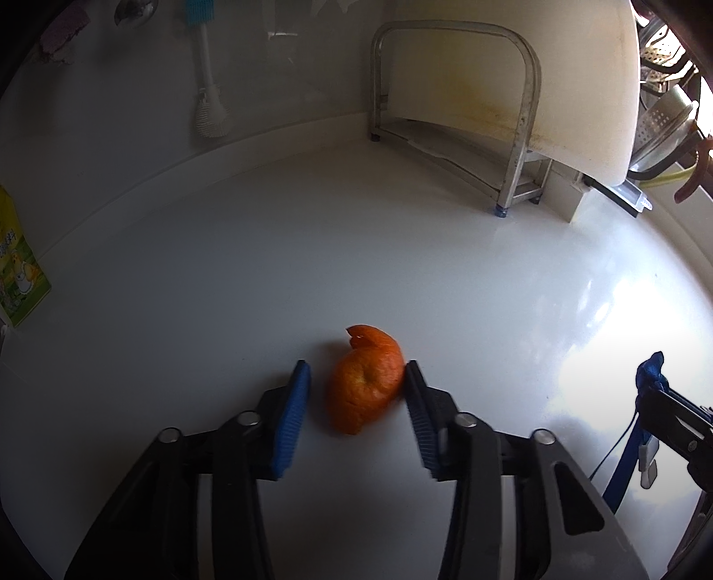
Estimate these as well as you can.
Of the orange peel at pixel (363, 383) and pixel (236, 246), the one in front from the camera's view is the orange peel at pixel (363, 383).
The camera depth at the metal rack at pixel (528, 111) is 13.5 centimeters.
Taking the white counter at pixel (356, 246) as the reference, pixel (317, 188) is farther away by 5.4 centimeters.
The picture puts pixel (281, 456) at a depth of 6.8 centimeters.
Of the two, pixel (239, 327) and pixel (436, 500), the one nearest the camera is pixel (436, 500).
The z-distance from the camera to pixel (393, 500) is 9.2 centimeters.
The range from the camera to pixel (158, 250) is 19.9 centimeters.
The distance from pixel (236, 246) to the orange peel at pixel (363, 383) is 15.0 centimeters.
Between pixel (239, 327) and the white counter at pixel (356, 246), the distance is 9.6 centimeters.
